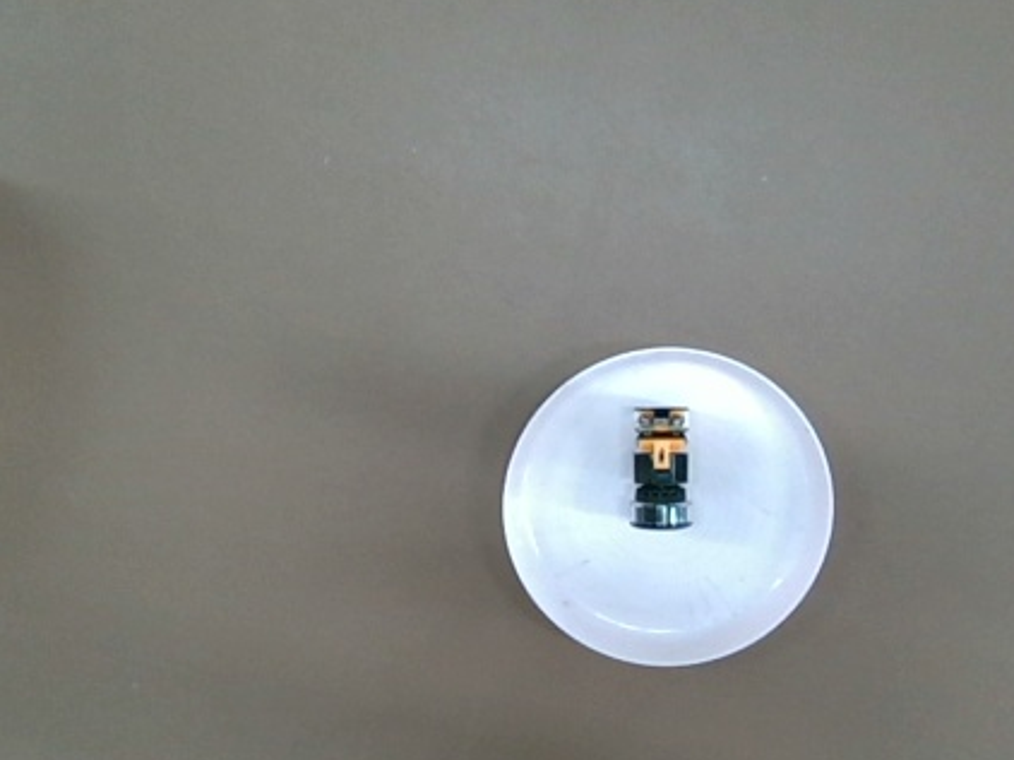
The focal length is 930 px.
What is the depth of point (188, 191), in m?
0.525
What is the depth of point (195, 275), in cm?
53.5
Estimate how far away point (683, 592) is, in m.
0.550
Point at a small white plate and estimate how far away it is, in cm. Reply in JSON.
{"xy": [645, 597], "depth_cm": 55.3}
